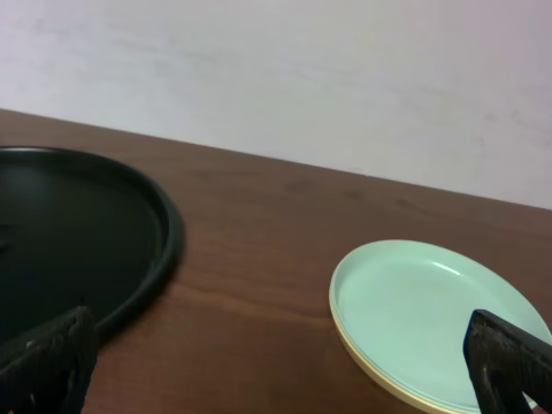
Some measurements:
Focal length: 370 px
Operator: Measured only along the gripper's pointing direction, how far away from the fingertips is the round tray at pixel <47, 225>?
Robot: around 26.4 cm
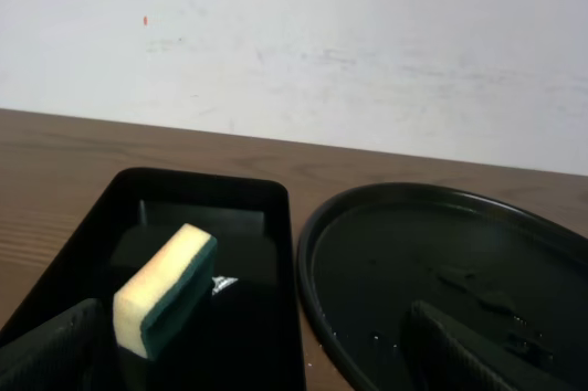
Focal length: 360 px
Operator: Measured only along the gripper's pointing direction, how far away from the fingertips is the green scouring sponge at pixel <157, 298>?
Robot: around 11.2 cm
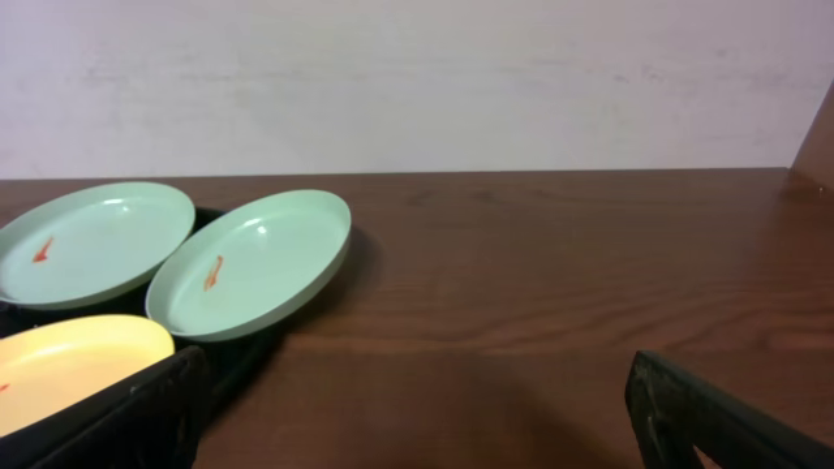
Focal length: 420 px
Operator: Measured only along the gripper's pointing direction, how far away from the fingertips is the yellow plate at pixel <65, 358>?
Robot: around 16.8 cm
